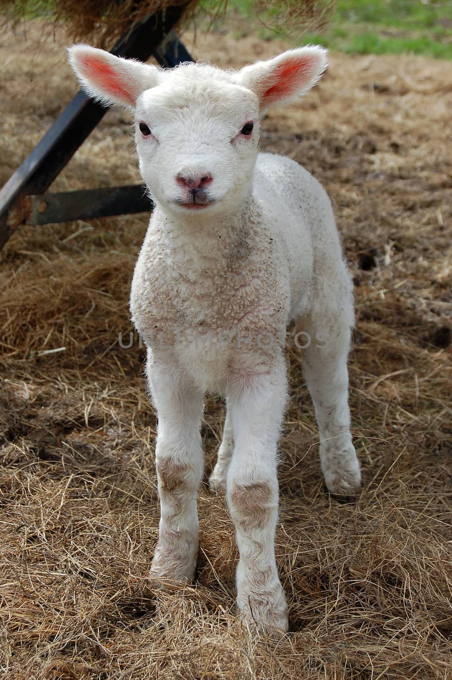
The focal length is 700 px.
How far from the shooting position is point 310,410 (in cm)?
409

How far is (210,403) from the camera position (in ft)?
13.5

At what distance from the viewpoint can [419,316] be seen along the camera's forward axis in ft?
16.0

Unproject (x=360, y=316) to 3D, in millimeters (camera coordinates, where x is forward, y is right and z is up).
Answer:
(4872, 933, 164)

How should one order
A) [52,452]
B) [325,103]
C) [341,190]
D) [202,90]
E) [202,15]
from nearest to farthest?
[202,90], [52,452], [202,15], [341,190], [325,103]

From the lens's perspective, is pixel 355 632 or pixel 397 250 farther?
pixel 397 250

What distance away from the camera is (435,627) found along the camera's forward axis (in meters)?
2.54

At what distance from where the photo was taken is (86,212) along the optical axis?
14.5ft

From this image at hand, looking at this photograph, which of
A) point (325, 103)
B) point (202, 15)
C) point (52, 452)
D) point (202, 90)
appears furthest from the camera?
point (325, 103)

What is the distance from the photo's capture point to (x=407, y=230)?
19.3 ft

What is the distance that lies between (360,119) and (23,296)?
525 centimetres

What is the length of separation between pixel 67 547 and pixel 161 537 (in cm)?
42

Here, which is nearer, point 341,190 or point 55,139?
point 55,139

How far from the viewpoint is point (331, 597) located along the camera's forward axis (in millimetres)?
2713

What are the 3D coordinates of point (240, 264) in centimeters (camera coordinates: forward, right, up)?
(252, 5, 27)

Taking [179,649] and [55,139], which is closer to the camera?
[179,649]

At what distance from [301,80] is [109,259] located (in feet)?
9.19

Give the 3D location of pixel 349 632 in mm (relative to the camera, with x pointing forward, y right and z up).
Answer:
(2500, 439, -1042)

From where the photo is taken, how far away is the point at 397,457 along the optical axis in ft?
11.8

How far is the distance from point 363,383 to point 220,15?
2368 mm

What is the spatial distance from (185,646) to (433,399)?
230 cm

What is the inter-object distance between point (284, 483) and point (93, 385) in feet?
4.29

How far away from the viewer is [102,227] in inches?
227
